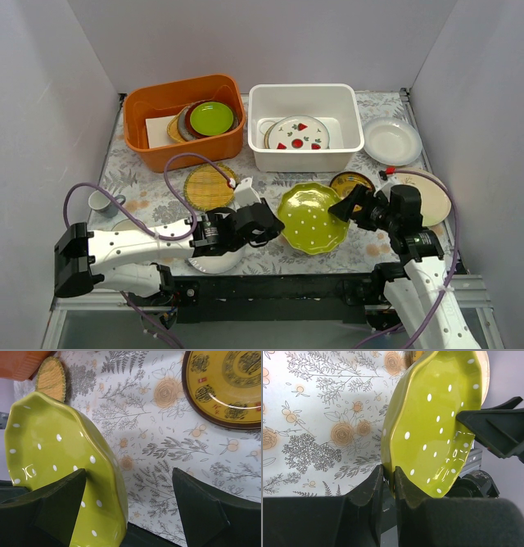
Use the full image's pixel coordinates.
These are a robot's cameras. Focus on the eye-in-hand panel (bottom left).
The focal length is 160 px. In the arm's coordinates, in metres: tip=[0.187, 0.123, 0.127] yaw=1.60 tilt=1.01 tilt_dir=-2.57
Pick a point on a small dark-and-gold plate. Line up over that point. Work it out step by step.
Small dark-and-gold plate: at (228, 388)
Where the gripper would land: (129, 471)
Gap right in the image ≈ 0.062 m
Gap up in the image ≈ 0.091 m
Image right, in the arm's axes = (cos(yaw), sin(yaw)) = (cos(1.60), sin(1.60)) = (-0.029, 1.000)
Image up, in the arm's axes = (-sin(yaw), cos(yaw)) = (-1.000, -0.029)
Move = gap right × image right + gap up × image up = 0.062 × (-0.029, 1.000) + 0.091 × (-1.000, -0.029) = (-0.093, 0.059) m
New position = tip + move = (0.187, 0.123) + (-0.093, 0.059) = (0.094, 0.182) m
Length of the move = √((-0.093)² + 0.059²) = 0.110 m
Lined up before the move (within 0.02 m)? 0.110 ≥ 0.02, so no
